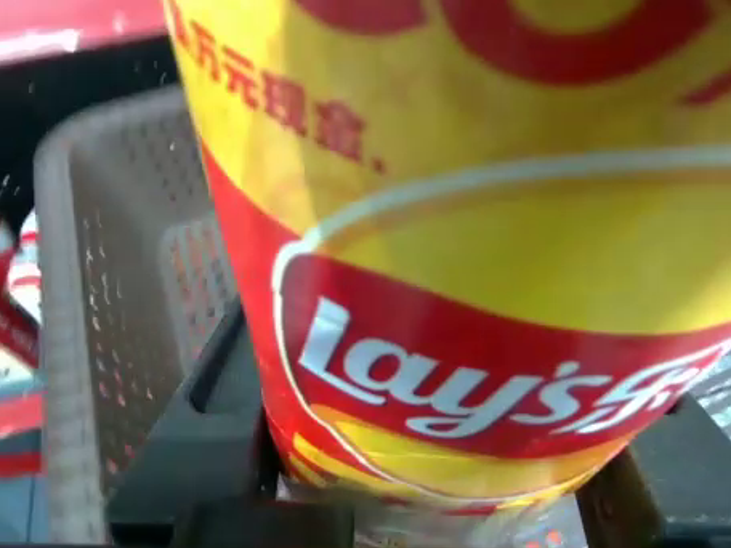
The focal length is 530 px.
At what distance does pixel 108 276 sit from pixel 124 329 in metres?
0.030

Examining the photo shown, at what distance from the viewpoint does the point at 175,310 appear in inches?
11.56

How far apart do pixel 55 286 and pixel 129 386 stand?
2.13 inches

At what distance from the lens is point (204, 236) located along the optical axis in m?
0.315

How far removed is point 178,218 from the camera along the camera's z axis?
0.304 metres

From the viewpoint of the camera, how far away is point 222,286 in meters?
0.305

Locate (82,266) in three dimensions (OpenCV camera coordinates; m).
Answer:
(-0.126, -0.003, 0.236)

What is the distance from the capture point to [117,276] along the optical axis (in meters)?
0.262

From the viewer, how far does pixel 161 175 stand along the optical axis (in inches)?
11.43

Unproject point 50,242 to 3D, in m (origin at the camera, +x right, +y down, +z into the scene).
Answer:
(-0.144, -0.014, 0.243)

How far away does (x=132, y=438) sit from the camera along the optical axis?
0.207 metres

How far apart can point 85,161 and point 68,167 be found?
11 millimetres

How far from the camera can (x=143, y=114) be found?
288 millimetres

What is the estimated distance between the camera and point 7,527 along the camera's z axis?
34.58 inches

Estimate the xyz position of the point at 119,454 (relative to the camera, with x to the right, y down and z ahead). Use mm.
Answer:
(-90, 66, 193)

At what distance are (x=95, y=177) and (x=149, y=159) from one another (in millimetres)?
29
